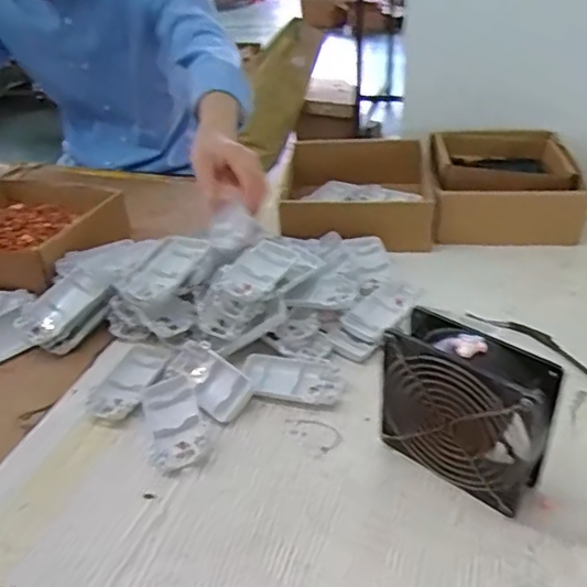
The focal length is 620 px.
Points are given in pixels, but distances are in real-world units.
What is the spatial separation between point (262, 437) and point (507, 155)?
0.55 meters

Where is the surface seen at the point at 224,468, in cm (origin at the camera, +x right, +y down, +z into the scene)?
(-5.6, 14.2, 50.3)

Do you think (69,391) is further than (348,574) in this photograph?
Yes

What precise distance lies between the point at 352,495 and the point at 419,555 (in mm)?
67

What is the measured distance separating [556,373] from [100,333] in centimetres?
44.3

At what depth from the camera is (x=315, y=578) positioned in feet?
1.38

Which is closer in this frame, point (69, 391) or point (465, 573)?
point (465, 573)

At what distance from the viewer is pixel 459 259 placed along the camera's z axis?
0.73m

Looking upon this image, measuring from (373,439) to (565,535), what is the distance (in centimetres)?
15.7

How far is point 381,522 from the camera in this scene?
0.45 meters

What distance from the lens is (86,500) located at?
1.581 feet

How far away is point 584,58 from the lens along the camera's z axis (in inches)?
43.36

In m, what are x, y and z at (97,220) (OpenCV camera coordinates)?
(-0.238, -0.088, 0.752)

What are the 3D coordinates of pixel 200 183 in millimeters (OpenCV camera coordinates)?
(-108, -129, 723)

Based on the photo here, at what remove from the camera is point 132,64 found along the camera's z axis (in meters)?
1.15

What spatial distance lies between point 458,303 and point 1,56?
1027mm

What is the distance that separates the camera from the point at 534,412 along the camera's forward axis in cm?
39.2

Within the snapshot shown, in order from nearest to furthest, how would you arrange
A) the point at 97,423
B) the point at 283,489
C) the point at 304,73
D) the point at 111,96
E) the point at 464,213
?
the point at 283,489, the point at 97,423, the point at 464,213, the point at 111,96, the point at 304,73

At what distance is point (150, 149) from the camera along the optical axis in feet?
4.03

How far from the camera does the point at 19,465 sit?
0.52 m

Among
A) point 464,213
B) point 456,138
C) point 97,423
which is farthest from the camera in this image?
point 456,138

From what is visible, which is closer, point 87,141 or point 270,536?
point 270,536

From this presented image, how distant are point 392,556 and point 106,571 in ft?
0.66
